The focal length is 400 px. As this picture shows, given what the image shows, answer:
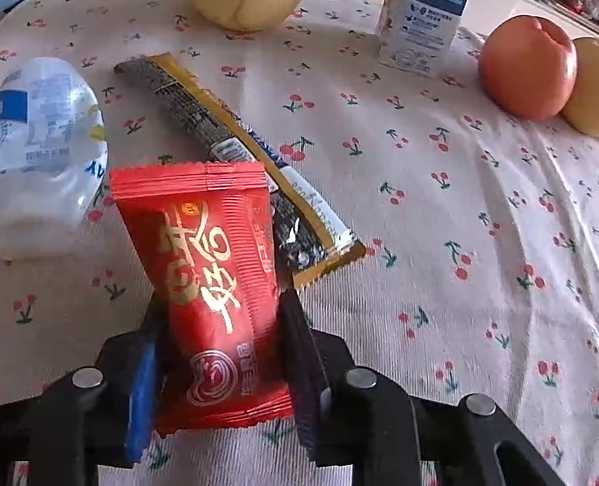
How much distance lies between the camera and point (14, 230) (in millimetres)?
114

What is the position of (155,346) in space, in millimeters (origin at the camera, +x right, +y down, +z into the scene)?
(-33, 25, 88)

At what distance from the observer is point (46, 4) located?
227 mm

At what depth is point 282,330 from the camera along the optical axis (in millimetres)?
107

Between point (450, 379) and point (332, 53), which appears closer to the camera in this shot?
point (450, 379)

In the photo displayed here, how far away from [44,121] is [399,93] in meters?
0.195

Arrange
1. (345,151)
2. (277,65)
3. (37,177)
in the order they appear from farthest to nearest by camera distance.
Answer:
(277,65)
(345,151)
(37,177)

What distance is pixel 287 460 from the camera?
0.110 metres

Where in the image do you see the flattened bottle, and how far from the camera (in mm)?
[38, 161], 125 mm

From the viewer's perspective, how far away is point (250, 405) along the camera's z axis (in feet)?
0.329

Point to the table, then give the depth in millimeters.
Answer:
[559, 272], 176 millimeters

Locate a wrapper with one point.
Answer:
(232, 154)

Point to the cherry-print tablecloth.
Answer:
(526, 233)

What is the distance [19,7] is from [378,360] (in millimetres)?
346

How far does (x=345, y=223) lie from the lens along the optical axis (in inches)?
6.48

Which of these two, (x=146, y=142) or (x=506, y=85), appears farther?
(x=506, y=85)

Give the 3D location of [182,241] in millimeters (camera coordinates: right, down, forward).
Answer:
(-29, 0, 96)

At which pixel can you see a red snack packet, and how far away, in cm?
[212,259], 9.9 cm

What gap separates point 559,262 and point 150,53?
0.257 m

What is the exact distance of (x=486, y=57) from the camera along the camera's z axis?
240 mm

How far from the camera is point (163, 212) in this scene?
0.095 m

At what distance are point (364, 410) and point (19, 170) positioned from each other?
0.453ft
